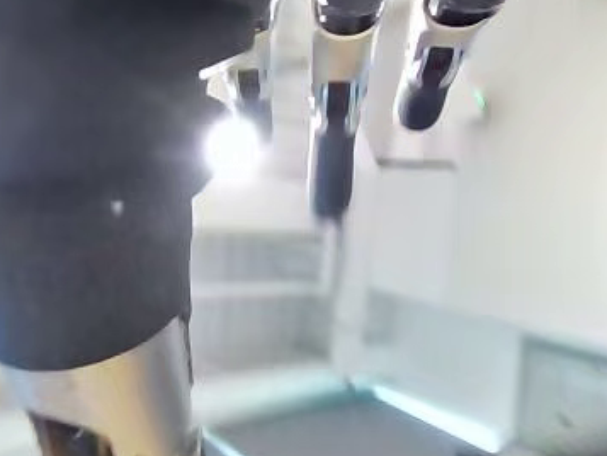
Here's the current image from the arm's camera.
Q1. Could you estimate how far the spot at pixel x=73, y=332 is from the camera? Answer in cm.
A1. 6.6

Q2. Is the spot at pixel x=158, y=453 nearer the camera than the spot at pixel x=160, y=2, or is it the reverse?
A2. spot at pixel x=160, y=2

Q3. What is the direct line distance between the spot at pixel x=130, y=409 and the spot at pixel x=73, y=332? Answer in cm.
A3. 1.6

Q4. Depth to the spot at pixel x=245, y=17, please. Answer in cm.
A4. 6.5

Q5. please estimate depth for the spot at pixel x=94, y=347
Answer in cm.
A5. 6.9

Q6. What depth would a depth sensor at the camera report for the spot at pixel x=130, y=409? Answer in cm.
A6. 7.4

